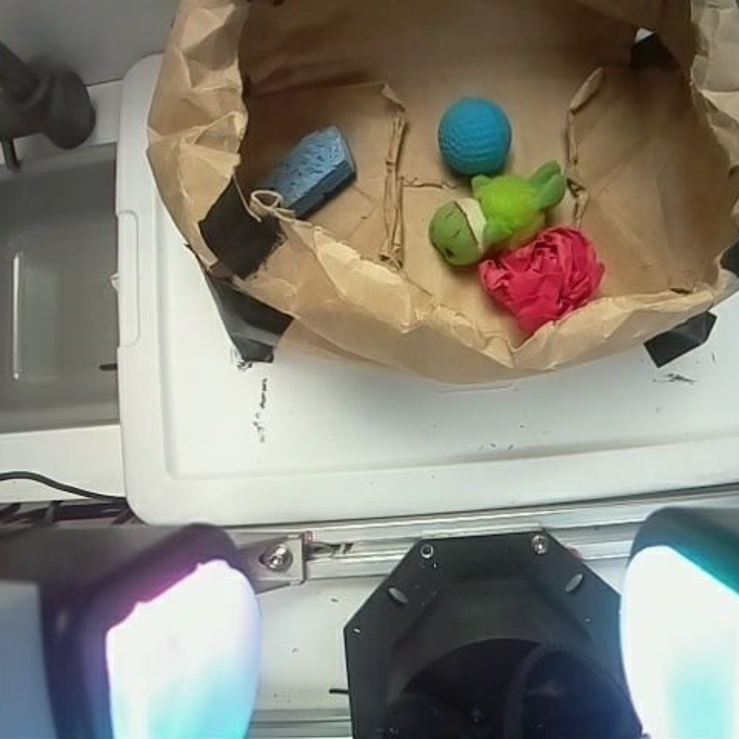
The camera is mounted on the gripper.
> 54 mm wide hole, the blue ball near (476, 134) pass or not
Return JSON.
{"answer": true}
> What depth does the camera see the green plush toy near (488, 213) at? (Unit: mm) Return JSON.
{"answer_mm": 264}
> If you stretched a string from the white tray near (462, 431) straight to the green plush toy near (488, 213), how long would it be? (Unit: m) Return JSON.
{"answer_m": 0.119}
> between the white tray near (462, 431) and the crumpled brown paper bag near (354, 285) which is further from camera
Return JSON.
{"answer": "white tray"}
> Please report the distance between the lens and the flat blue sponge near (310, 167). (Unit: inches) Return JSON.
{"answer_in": 11.0}
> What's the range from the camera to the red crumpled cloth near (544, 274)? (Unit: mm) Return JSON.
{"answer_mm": 257}
